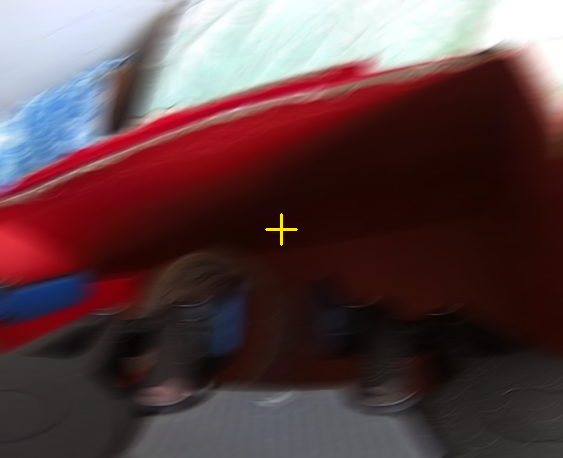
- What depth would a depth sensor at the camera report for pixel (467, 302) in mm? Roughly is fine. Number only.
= 179
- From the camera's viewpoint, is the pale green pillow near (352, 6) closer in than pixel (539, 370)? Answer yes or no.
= No.
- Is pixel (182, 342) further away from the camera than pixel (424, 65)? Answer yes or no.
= No.
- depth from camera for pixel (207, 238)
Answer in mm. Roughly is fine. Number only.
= 209
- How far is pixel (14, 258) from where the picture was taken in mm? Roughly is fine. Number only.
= 197
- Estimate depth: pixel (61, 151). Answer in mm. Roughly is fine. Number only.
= 387
